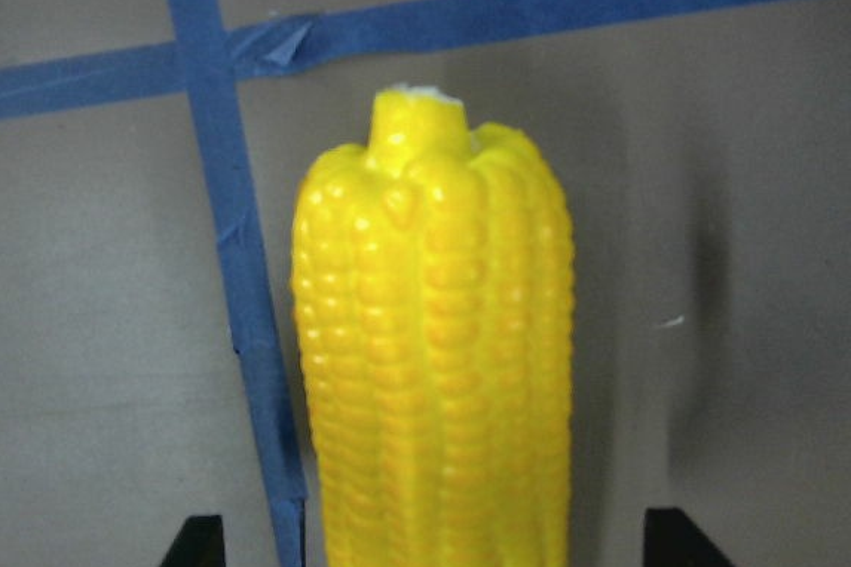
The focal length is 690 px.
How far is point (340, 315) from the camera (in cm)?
10.9
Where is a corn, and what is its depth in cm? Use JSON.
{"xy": [432, 284], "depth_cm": 10.3}
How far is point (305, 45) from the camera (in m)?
0.138
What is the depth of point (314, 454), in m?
0.165
